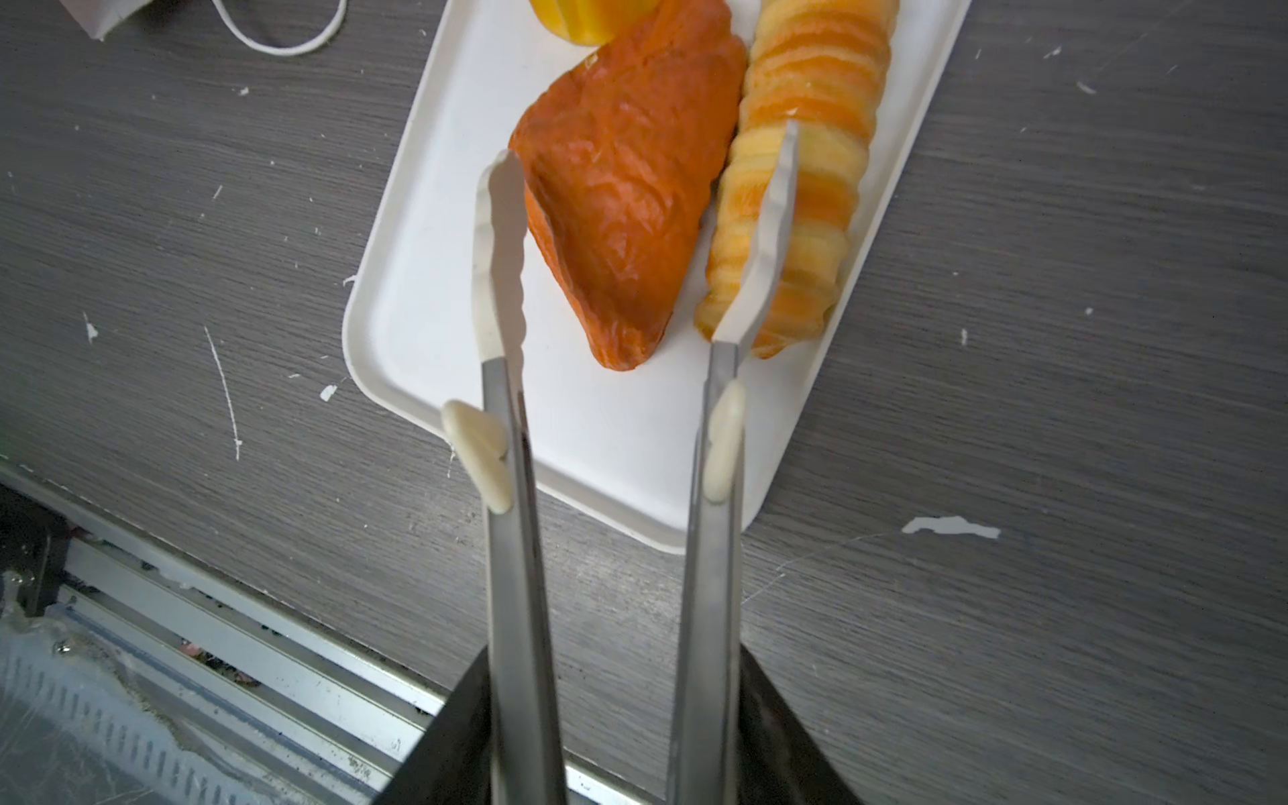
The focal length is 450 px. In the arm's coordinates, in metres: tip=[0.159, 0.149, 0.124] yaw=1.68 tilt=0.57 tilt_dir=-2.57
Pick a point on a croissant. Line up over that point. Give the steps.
Croissant: pixel (820, 48)
Where the gripper would land: (678, 540)
Error right in the picture ≈ 0.057 m
Error up in the picture ≈ 0.174 m
Picture right, in the arm's axes = (cos(yaw), sin(yaw)) = (cos(1.68), sin(1.68)) = (-0.109, 0.994)
Picture up, in the arm's axes = (-sin(yaw), cos(yaw)) = (-0.994, -0.109)
Move = error right * picture right + error up * picture up = 0.057 * (-0.109, 0.994) + 0.174 * (-0.994, -0.109) = (-0.179, 0.038) m
Target = tip + move = (0.159, 0.149) + (-0.179, 0.038) = (-0.020, 0.187) m
Distance to move = sqrt((-0.179)^2 + 0.038^2) = 0.183 m
Already lined up (within 0.02 m)? 0.183 >= 0.02, so no
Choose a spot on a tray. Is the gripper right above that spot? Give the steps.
Tray: pixel (614, 423)
Where the gripper would land: (678, 540)
Error right in the picture ≈ -0.030 m
Error up in the picture ≈ 0.048 m
Picture right, in the arm's axes = (cos(yaw), sin(yaw)) = (cos(1.68), sin(1.68)) = (-0.109, 0.994)
Picture up, in the arm's axes = (-sin(yaw), cos(yaw)) = (-0.994, -0.109)
Move = error right * picture right + error up * picture up = -0.030 * (-0.109, 0.994) + 0.048 * (-0.994, -0.109) = (-0.044, -0.035) m
Target = tip + move = (0.159, 0.149) + (-0.044, -0.035) = (0.115, 0.114) m
Distance to move = sqrt((-0.044)^2 + (-0.035)^2) = 0.056 m
Lined up (within 0.02 m)? 0.056 >= 0.02, so no
